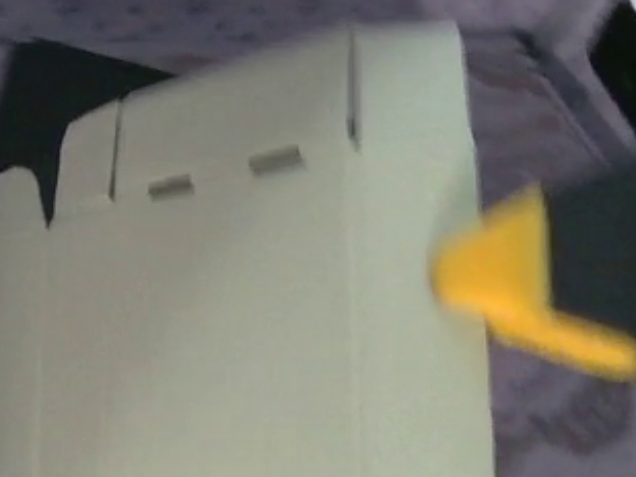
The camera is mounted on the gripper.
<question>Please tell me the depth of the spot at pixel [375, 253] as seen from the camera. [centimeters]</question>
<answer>25.7 centimetres.</answer>
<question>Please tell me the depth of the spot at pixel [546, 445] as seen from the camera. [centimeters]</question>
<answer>59.4 centimetres.</answer>
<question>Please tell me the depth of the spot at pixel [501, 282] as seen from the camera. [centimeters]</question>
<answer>23.5 centimetres.</answer>
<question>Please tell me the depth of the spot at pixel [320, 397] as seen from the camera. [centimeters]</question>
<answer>24.6 centimetres.</answer>
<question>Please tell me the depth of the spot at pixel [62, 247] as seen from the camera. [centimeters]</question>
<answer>32.3 centimetres.</answer>
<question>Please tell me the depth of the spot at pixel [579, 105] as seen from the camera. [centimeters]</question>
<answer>92.2 centimetres.</answer>
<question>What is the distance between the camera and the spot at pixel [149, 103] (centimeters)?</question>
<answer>32.4 centimetres.</answer>
